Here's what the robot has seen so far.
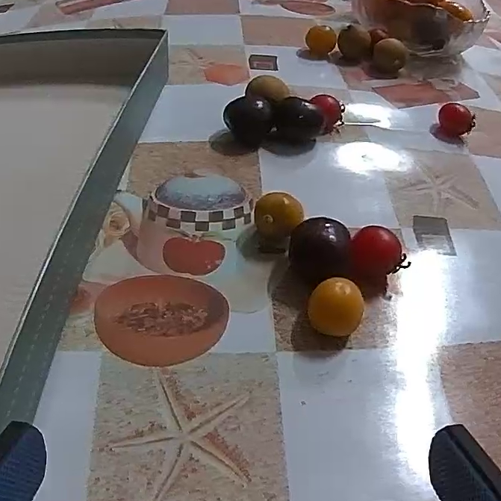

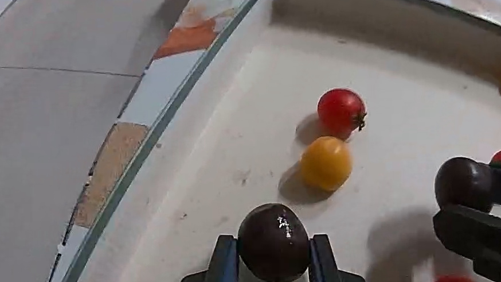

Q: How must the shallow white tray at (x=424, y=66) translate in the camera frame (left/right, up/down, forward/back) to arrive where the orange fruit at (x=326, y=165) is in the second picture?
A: 7.0 centimeters to the left, then 5.7 centimeters down, then 5.4 centimeters back
